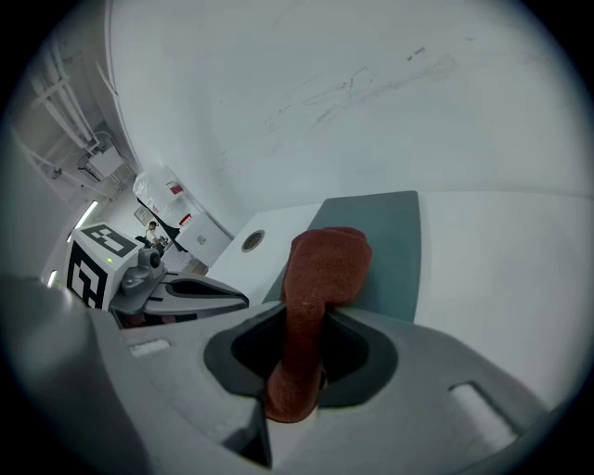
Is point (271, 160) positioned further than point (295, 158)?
Yes

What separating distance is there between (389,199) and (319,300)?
167 mm

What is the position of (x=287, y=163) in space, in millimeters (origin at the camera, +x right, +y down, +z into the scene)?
(-21, -145, 271)

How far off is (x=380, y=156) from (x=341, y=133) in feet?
0.218

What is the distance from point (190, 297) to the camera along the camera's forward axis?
117 mm

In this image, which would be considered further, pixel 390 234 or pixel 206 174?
pixel 206 174

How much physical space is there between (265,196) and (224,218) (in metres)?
0.528

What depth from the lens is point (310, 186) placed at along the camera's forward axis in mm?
283

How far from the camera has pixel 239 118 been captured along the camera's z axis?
9.21 inches

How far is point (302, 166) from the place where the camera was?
0.258 meters

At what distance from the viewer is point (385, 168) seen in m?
0.179

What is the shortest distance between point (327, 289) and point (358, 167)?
0.196m

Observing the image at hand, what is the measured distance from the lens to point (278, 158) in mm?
270

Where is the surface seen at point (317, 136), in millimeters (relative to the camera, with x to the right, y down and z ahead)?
(33, -157, 200)

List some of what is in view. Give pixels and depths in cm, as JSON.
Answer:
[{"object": "rust-red cloth", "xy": [321, 264], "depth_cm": 10.6}, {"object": "grey-green notebook", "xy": [389, 236], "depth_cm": 13.7}]

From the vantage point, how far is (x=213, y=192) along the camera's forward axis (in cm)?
59.3

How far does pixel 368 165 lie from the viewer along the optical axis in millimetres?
191

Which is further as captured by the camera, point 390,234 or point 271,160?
point 271,160
